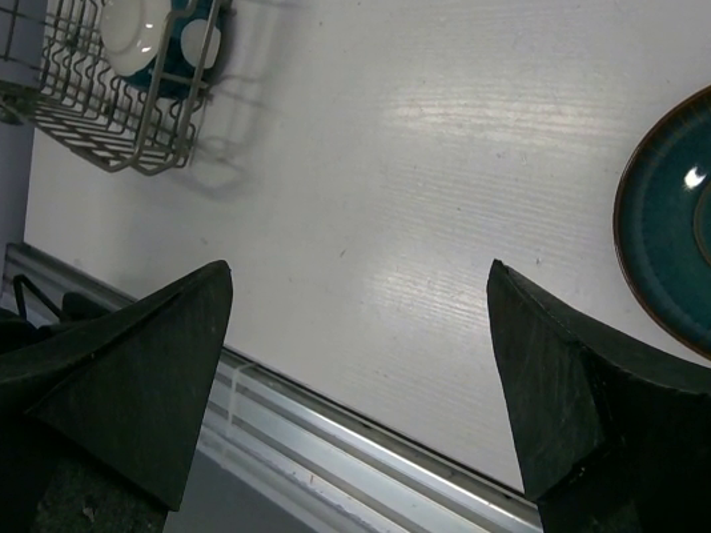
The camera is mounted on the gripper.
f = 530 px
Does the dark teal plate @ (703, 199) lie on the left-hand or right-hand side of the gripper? right
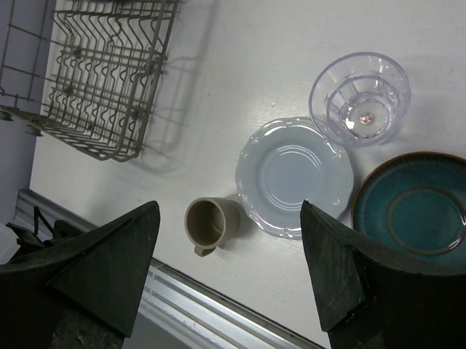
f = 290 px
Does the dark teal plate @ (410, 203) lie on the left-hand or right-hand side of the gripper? right
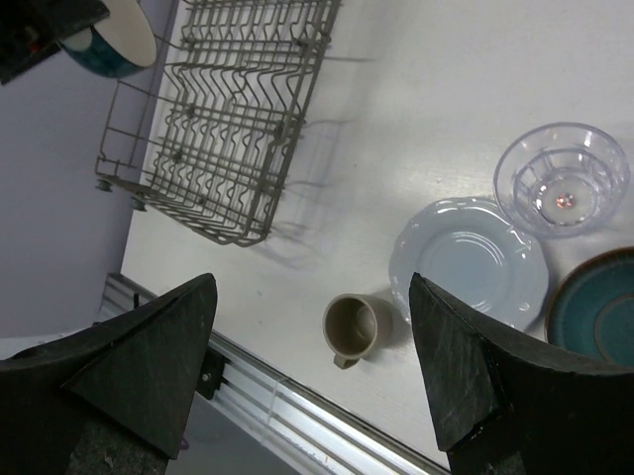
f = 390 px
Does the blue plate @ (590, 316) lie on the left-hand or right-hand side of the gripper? right
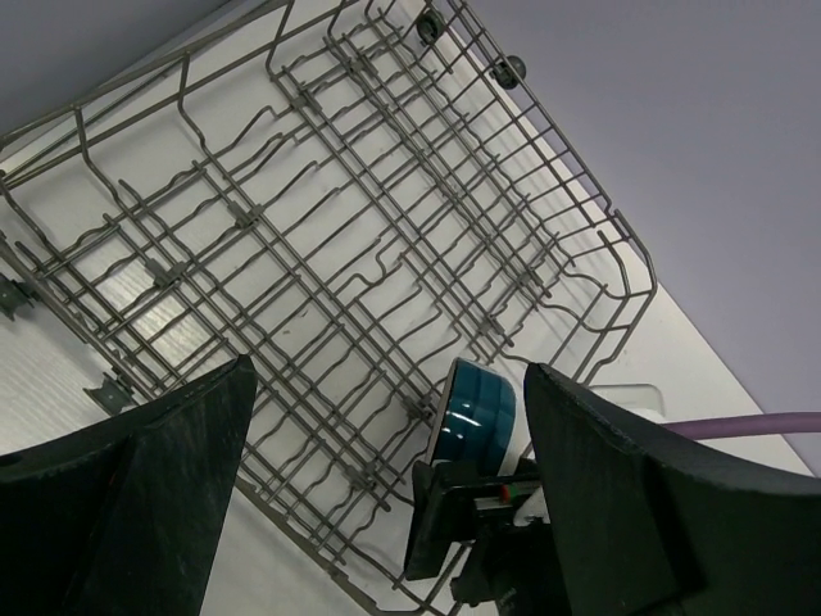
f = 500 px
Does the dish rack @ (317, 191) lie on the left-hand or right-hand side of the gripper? left
